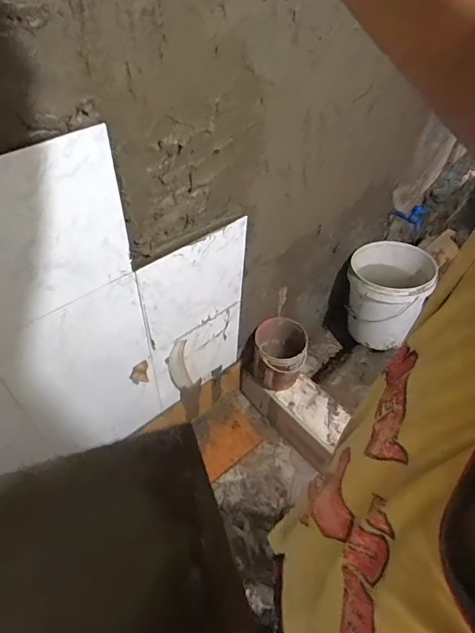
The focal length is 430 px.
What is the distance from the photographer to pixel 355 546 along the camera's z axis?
0.292 m

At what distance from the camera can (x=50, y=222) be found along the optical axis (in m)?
0.661

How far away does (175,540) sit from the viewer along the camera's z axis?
409 millimetres

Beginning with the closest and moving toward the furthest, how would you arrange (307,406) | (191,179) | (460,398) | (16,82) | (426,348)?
(460,398)
(426,348)
(16,82)
(191,179)
(307,406)

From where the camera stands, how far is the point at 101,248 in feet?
2.487

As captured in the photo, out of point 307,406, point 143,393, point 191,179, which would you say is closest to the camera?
point 191,179

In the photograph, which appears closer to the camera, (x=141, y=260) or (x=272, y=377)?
(x=141, y=260)

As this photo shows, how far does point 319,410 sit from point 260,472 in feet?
0.990

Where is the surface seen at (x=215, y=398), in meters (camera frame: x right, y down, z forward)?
(-0.080, 0.304, 1.578)

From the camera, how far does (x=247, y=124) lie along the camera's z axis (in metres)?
0.862

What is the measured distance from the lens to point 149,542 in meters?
0.403

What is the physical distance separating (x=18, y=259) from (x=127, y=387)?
507mm

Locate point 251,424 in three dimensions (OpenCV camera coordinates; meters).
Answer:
(0.053, 0.397, 1.568)

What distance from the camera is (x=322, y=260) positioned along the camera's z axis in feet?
4.906

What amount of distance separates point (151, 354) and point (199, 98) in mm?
591

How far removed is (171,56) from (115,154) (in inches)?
6.71

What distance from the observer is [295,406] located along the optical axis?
1.444 meters

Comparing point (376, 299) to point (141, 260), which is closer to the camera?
point (141, 260)

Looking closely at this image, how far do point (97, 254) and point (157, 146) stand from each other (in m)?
0.216

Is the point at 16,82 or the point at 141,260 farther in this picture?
the point at 141,260

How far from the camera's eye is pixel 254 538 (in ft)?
4.429

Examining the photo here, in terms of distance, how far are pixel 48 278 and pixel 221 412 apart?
3.195 ft

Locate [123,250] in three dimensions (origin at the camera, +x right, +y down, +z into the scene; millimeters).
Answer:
(-214, -124, 805)
